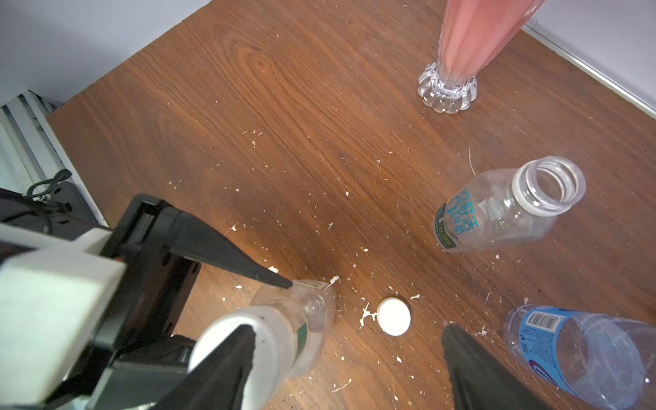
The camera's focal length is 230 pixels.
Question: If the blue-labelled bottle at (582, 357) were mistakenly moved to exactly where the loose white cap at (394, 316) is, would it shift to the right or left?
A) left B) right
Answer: A

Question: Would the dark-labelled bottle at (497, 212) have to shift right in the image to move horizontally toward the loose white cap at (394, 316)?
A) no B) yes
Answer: A

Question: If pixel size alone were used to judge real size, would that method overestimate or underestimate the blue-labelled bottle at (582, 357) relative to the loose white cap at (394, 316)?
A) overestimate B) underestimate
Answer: A

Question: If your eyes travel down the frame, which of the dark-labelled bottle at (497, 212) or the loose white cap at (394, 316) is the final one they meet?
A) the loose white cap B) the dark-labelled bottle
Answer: A

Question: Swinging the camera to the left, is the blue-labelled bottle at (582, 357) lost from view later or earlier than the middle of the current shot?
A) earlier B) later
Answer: A

